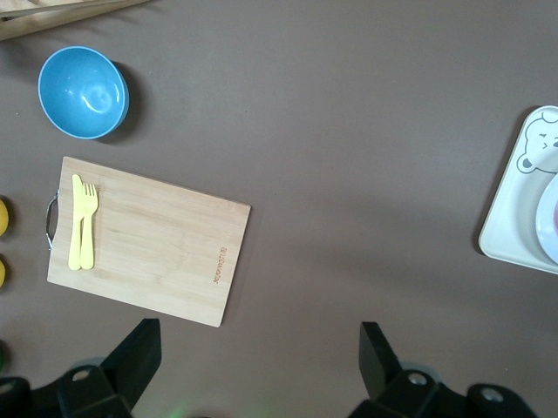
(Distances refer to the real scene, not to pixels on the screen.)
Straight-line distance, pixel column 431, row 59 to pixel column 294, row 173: 29 cm.
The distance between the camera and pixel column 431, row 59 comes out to 54 cm.
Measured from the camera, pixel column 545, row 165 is 57 cm away.
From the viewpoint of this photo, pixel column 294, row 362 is 65 cm away.
